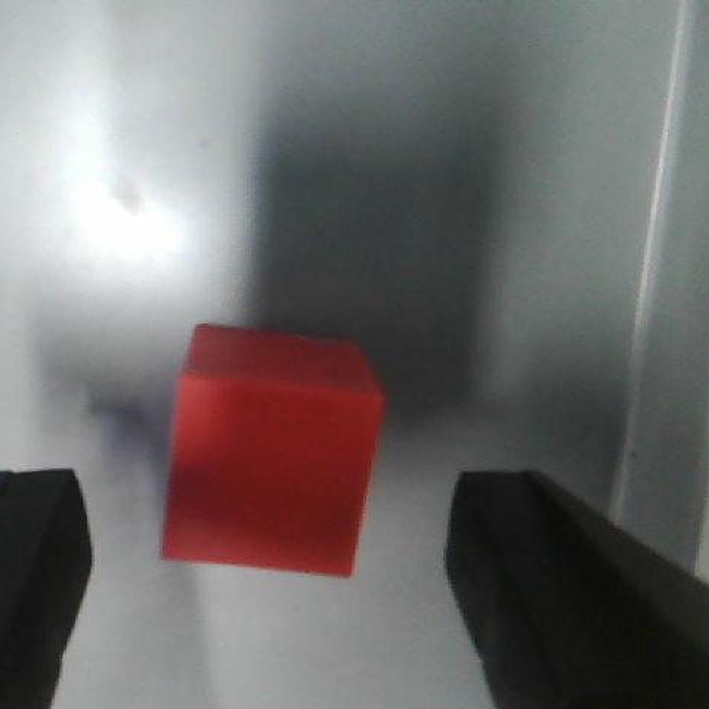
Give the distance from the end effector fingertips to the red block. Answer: 0.6 inches
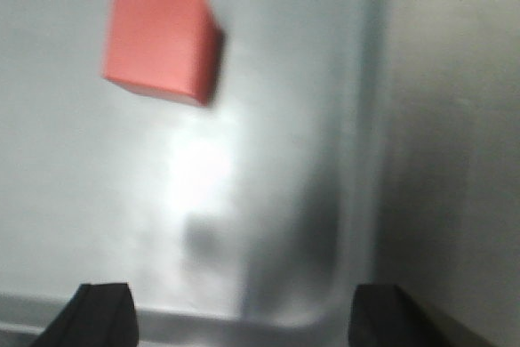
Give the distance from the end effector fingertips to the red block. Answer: 4.2 inches
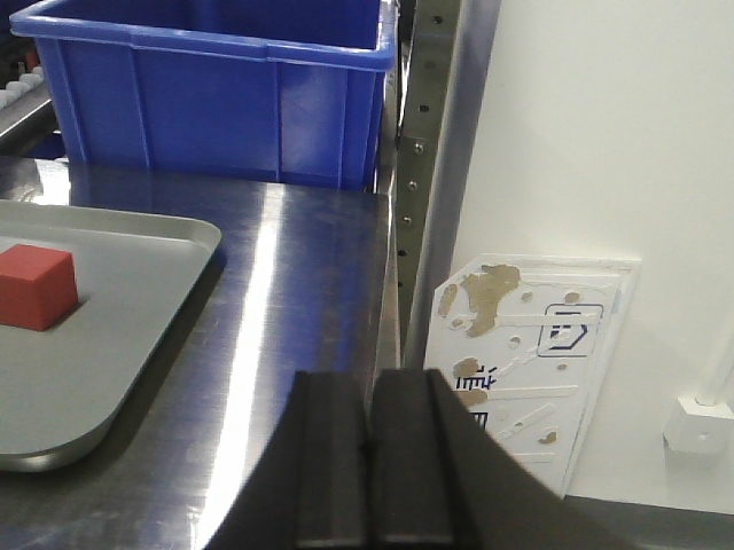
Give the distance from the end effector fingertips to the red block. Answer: 10.7 inches
